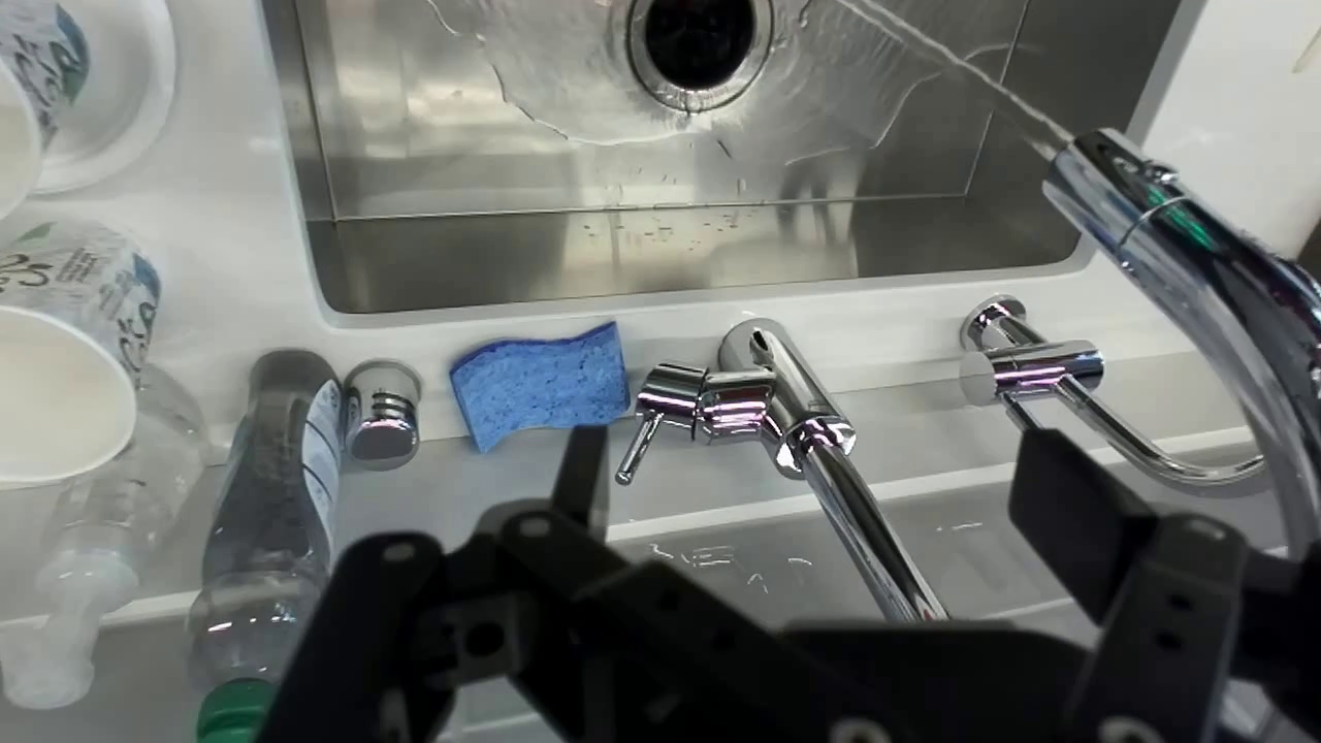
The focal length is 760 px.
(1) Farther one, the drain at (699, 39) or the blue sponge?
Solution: The drain
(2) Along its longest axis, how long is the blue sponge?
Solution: 10.6 cm
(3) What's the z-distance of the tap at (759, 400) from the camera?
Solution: 46.8 cm
